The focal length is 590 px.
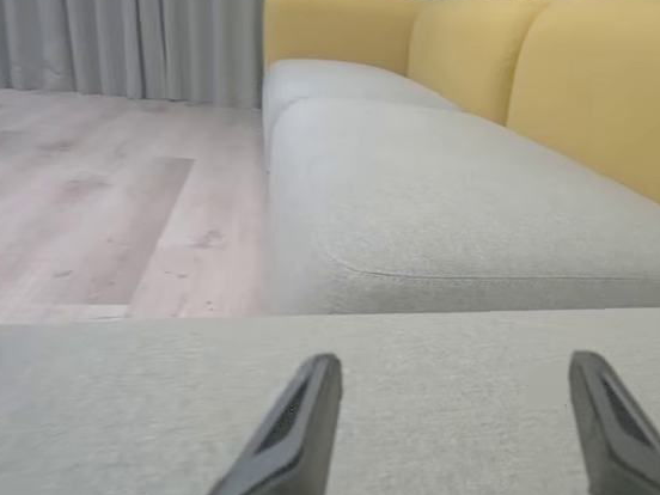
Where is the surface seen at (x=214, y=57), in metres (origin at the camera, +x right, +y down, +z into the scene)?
(-0.601, -1.019, 3.523)

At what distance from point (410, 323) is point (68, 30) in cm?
352.7

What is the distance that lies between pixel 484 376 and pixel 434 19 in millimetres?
2258

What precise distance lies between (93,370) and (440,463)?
0.17 metres

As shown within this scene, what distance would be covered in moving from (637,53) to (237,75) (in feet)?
9.26

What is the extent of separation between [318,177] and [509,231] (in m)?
0.30

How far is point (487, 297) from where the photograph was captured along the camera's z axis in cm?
54.3

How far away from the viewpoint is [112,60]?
3474 millimetres

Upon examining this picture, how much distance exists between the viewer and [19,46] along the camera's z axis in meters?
3.42

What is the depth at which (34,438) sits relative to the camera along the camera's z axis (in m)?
0.24

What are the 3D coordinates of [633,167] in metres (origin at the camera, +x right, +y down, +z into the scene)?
(0.534, -0.147, 0.982)

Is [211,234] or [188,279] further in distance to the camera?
[211,234]

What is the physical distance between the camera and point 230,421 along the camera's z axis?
249 millimetres

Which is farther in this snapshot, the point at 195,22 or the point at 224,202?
the point at 195,22

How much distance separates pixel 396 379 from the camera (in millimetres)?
285

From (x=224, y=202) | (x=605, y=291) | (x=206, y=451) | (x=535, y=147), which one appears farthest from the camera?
(x=224, y=202)

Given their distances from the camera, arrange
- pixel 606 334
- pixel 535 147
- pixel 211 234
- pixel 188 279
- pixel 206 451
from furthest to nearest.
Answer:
pixel 211 234
pixel 188 279
pixel 535 147
pixel 606 334
pixel 206 451

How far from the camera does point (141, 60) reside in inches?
137.41

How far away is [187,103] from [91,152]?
1.23 metres

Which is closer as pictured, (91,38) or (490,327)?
(490,327)

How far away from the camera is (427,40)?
239.2cm

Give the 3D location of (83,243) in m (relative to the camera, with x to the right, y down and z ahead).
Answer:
(-0.558, -0.002, 1.494)

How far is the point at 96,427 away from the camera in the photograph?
0.809 feet
